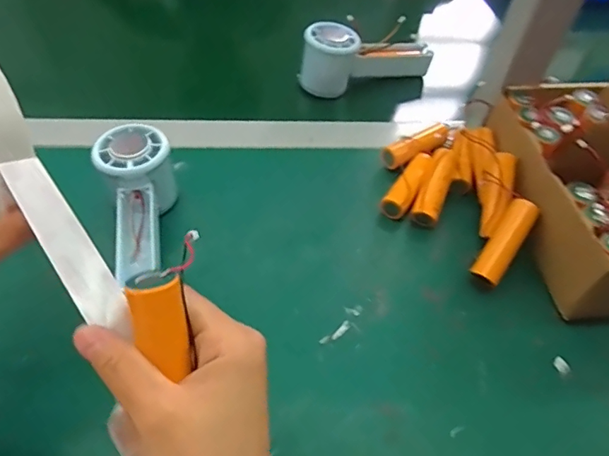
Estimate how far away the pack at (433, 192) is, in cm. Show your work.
Endpoints: (449, 149), (421, 225)
True size ≈ 7.1 cm
Size in pixels = sqrt((449 - 421)^2 + (225 - 149)^2) = 81 px
Focal length ≈ 480 px
Distance from the camera = focal length * true size / size in pixels = 480 * 7.1 / 81 = 42.1 cm
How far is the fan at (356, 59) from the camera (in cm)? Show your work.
Endpoints: (303, 35), (430, 65)
True size ≈ 14.4 cm
Size in pixels = sqrt((430 - 303)^2 + (65 - 35)^2) = 130 px
Distance from the camera = focal length * true size / size in pixels = 480 * 14.4 / 130 = 53.2 cm
